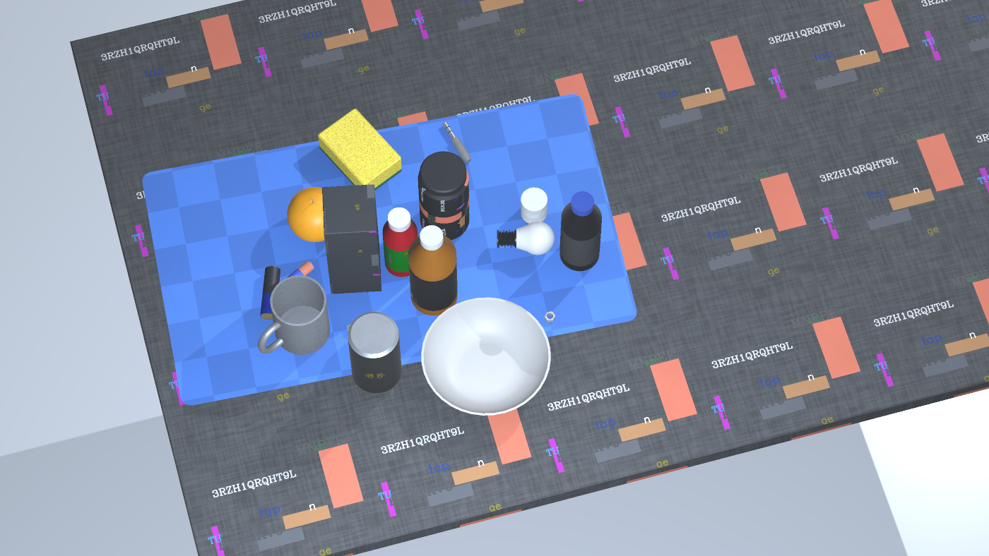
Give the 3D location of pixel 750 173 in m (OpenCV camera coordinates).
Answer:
(0.351, -0.144, 3.926)

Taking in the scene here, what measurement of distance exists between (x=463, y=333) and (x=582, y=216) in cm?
22.9

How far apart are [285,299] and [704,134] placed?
630 millimetres

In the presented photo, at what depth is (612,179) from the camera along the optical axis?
3922 mm

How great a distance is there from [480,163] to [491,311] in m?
0.239

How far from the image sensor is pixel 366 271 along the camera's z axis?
378.9 cm

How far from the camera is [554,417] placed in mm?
3768

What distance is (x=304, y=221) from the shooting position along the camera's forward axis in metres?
3.826

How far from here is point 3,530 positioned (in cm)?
460.9

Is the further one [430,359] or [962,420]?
[962,420]

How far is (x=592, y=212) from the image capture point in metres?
3.750

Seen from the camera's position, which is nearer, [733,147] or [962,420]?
[733,147]

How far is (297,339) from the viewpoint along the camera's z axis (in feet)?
12.347

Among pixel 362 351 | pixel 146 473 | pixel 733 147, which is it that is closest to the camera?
pixel 362 351

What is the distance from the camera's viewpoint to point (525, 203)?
386.0 centimetres

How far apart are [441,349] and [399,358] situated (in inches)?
3.14

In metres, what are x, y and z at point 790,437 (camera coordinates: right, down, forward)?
(0.389, 0.210, 3.771)
